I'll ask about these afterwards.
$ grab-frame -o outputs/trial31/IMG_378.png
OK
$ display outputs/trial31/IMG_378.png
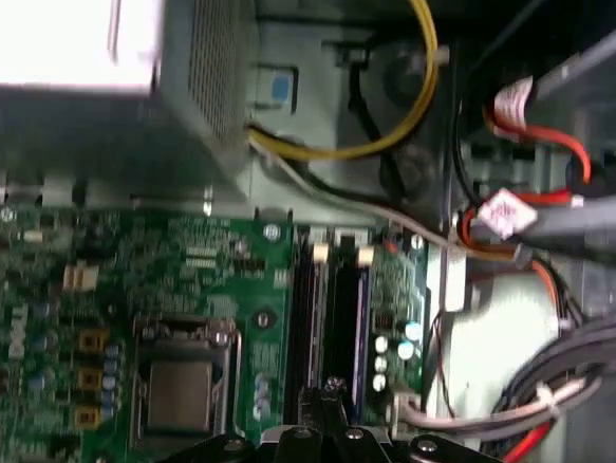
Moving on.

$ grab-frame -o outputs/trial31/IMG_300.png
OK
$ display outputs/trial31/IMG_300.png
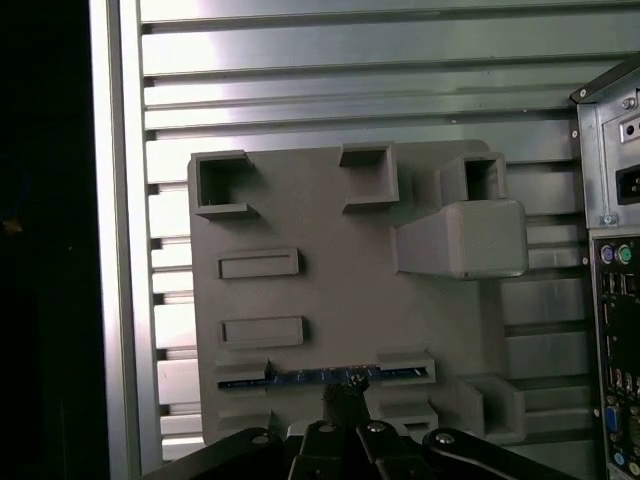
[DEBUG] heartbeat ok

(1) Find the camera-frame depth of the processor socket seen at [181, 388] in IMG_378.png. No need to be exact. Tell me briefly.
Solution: Roughly 197 mm.
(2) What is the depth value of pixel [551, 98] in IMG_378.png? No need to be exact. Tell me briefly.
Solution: About 157 mm.
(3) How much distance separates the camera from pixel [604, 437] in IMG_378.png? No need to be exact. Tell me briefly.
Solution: About 227 mm.
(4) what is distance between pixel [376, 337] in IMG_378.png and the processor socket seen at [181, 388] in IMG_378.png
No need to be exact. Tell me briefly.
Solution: 97 mm or so.
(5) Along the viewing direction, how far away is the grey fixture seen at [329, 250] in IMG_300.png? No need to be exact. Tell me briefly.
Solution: Estimated at 279 mm.
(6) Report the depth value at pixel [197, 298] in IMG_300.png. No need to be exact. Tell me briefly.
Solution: The depth is 277 mm.
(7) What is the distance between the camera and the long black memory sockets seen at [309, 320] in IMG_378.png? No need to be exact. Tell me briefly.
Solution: I'd say 202 mm.
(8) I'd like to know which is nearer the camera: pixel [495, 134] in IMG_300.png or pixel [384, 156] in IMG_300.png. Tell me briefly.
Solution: Pixel [384, 156] in IMG_300.png, I think.
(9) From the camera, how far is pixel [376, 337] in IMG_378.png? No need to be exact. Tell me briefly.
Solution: 201 mm or so.
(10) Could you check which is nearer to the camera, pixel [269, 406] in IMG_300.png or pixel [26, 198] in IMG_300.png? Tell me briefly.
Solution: Pixel [269, 406] in IMG_300.png, by the look of it.
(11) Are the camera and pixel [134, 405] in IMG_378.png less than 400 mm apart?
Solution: yes
